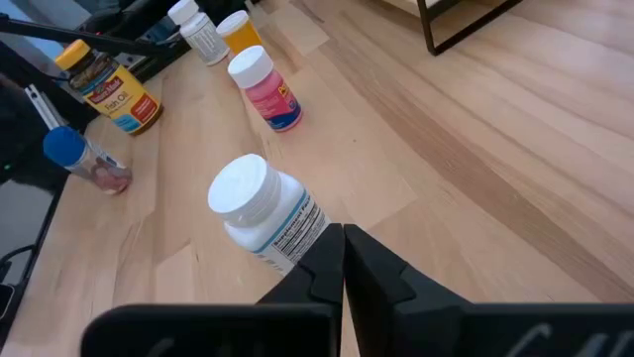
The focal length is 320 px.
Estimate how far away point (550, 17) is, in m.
0.259
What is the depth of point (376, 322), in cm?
6.7
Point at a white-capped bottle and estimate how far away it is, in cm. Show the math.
Pixel: (269, 211)
Edge pixels: (238, 242), (291, 176)
Apparent size = sqrt((291 - 238)^2 + (242 - 176)^2) = 85 px
True size ≈ 4.9 cm
Distance from the camera = focal length * true size / apparent size = 320 * 4.9 / 85 = 18.4 cm
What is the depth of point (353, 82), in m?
0.329
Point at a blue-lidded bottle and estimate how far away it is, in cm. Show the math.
Pixel: (71, 152)
Edge pixels: (77, 175), (96, 146)
Apparent size = sqrt((96 - 77)^2 + (175 - 146)^2) = 35 px
True size ≈ 4.0 cm
Distance from the camera = focal length * true size / apparent size = 320 * 4.0 / 35 = 36.6 cm
